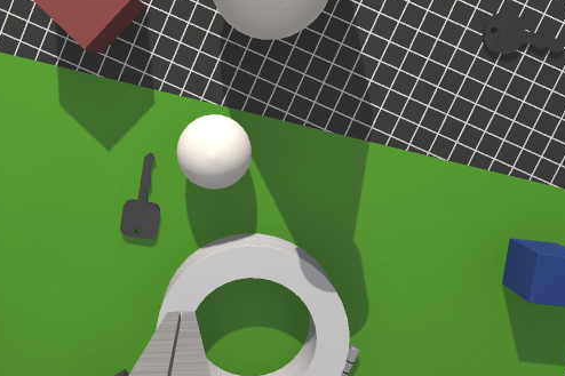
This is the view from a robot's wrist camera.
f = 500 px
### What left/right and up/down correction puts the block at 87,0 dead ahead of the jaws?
5.8 cm to the left, 10.6 cm up

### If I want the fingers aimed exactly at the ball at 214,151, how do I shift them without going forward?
0.8 cm to the right, 2.6 cm up

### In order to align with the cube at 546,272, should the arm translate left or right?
right

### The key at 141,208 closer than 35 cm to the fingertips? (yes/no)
yes

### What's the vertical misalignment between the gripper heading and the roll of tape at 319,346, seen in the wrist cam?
9.3 cm down

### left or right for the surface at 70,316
left

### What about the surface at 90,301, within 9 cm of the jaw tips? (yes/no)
no

